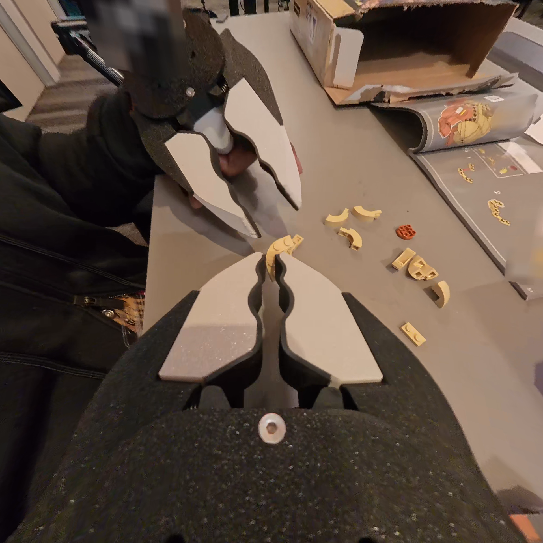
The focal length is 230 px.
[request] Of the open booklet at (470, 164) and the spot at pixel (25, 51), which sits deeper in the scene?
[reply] spot at pixel (25, 51)
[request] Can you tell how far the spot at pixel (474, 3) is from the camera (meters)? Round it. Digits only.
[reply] 0.32
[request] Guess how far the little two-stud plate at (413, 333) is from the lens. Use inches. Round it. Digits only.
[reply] 7
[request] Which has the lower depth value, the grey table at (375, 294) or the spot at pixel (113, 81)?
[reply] grey table at (375, 294)
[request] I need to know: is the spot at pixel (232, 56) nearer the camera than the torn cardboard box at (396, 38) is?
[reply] yes
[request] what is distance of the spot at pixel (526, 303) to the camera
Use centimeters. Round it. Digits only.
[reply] 18
